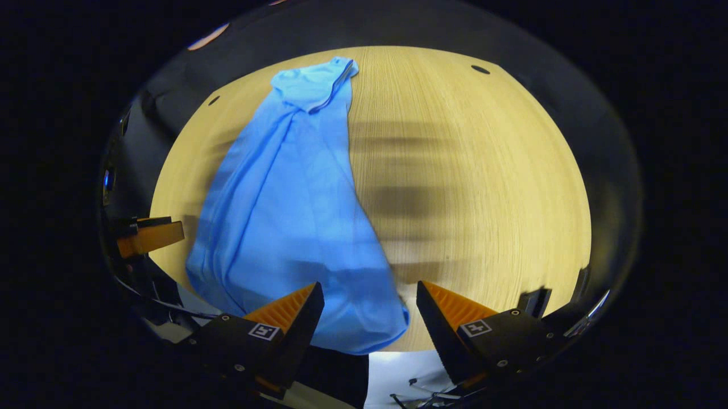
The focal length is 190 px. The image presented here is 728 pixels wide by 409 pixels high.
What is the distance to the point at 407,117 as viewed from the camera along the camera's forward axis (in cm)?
21.9

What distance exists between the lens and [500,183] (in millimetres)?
177

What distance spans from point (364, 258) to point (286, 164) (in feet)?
0.519

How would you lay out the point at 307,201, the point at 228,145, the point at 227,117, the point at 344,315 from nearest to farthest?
the point at 344,315
the point at 307,201
the point at 228,145
the point at 227,117

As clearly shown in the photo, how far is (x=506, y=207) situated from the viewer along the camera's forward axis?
169mm

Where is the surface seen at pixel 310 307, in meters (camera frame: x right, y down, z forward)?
(-0.040, 0.081, 0.111)

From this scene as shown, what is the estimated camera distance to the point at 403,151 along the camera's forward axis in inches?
7.98

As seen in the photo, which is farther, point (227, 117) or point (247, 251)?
point (227, 117)

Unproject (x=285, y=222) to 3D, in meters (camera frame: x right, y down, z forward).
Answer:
(-0.088, 0.017, 0.188)

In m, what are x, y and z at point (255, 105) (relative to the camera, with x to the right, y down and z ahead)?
(-0.233, -0.248, 0.274)

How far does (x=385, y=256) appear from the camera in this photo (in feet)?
0.569

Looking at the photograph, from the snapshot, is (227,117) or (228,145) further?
(227,117)

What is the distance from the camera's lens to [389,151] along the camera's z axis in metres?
0.205

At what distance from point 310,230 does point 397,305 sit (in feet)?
0.407

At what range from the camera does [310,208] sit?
0.189 m

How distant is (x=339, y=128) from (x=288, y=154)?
7.7 centimetres

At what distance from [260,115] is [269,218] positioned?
230 mm

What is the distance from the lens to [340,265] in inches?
6.61

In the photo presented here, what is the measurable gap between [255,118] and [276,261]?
285 mm

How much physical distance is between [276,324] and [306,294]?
0.045m

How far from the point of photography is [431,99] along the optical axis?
228mm

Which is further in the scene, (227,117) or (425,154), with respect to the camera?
(227,117)

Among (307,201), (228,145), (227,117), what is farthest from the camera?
(227,117)
